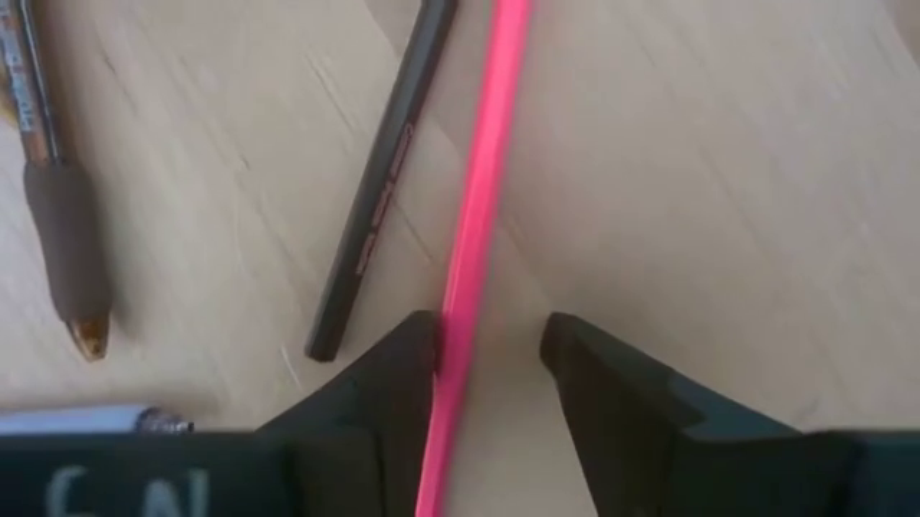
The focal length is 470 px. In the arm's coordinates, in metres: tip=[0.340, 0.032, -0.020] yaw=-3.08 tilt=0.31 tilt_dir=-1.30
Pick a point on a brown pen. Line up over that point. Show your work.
Brown pen: pixel (59, 216)
Spot straight below the gripper: (505, 336)
Gap right in the image ≈ -0.097 m
Gap up in the image ≈ 0.028 m
Image right, in the arm's axes = (cos(yaw), sin(yaw)) = (cos(-3.08), sin(-3.08)) = (-0.998, -0.062)
Image up, in the arm's axes = (-sin(yaw), cos(yaw)) = (0.062, -0.998)
Move = gap right · image right + gap up · image up = -0.097 · (-0.998, -0.062) + 0.028 · (0.062, -0.998) = (0.099, -0.022) m
New position = tip + move = (0.340, 0.032) + (0.099, -0.022) = (0.439, 0.010) m
Length of the move = √(0.099² + (-0.022)²) = 0.101 m
Lined up already (within 0.02 m)? 0.101 ≥ 0.02, so no
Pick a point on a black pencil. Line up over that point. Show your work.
Black pencil: pixel (383, 187)
Spot straight below the gripper: (505, 336)
Gap right in the image ≈ -0.028 m
Gap up in the image ≈ 0.034 m
Image right, in the arm's axes = (cos(yaw), sin(yaw)) = (cos(-3.08), sin(-3.08)) = (-0.998, -0.062)
Image up, in the arm's axes = (-sin(yaw), cos(yaw)) = (0.062, -0.998)
Move = gap right · image right + gap up · image up = -0.028 · (-0.998, -0.062) + 0.034 · (0.062, -0.998) = (0.030, -0.032) m
New position = tip + move = (0.340, 0.032) + (0.030, -0.032) = (0.370, 0.000) m
Length of the move = √(0.030² + (-0.032)²) = 0.044 m
Lined up already (within 0.02 m)? 0.044 ≥ 0.02, so no
